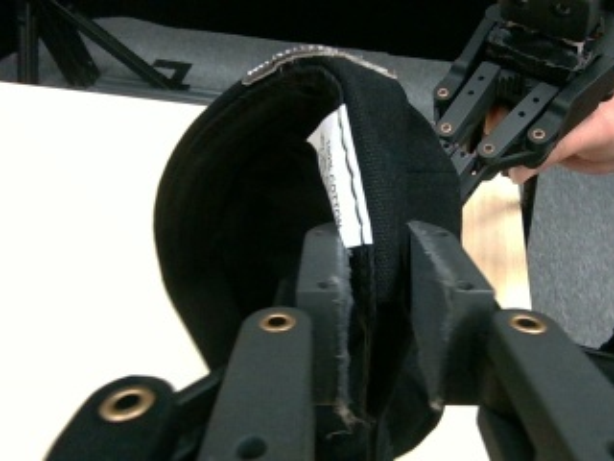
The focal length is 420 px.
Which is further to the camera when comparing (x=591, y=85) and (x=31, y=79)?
(x=31, y=79)

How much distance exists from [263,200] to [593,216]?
4.340 ft

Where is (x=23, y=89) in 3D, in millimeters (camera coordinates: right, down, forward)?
(-308, -154, 478)

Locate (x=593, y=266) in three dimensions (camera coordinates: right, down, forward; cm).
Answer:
(78.8, 9.8, 107.9)

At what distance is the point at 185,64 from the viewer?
160.8 centimetres

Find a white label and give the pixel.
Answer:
(346,181)

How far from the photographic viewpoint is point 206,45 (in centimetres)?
167.2

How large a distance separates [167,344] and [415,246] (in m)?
0.259

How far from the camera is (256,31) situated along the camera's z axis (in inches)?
60.68

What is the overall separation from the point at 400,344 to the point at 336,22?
151.6cm

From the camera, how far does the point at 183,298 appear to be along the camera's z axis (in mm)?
178

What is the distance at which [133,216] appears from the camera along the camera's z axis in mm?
374

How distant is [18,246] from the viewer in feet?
1.186

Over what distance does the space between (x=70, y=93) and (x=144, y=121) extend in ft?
0.344

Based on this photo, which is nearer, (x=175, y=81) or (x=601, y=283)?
(x=601, y=283)

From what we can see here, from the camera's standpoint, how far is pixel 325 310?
75 millimetres

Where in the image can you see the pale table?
(39, 221)

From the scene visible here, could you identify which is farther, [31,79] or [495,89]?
[31,79]

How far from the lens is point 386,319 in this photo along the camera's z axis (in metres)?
0.094

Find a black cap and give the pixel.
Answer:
(250, 193)
